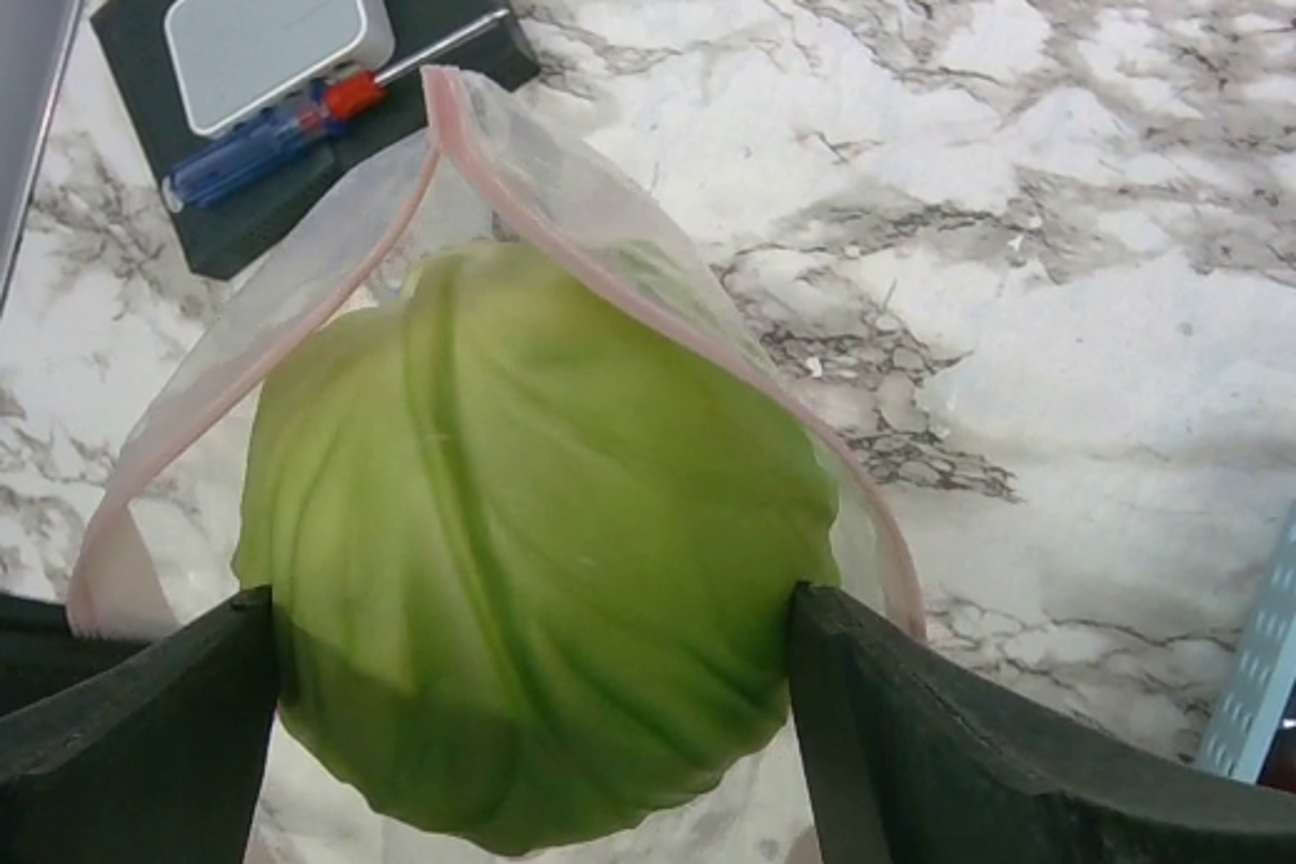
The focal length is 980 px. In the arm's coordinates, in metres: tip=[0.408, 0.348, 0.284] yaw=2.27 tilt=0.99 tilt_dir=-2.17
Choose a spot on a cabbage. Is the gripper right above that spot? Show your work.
Cabbage: pixel (533, 533)
Spot straight below the gripper: (548, 612)
Offset right in the picture: about 0.006 m
Offset up in the picture: about 0.012 m
Picture right, in the arm's axes = (cos(yaw), sin(yaw)) = (cos(2.27), sin(2.27)) = (-0.644, 0.765)
Picture up, in the arm's axes = (-sin(yaw), cos(yaw)) = (-0.765, -0.644)
Move = offset right * picture right + offset up * picture up = 0.006 * (-0.644, 0.765) + 0.012 * (-0.765, -0.644) = (-0.013, -0.003) m
New position = tip + move = (0.408, 0.348) + (-0.013, -0.003) = (0.395, 0.345) m
Length of the move = sqrt((-0.013)^2 + (-0.003)^2) = 0.013 m
Lined up (within 0.02 m)? 0.013 < 0.02, so yes
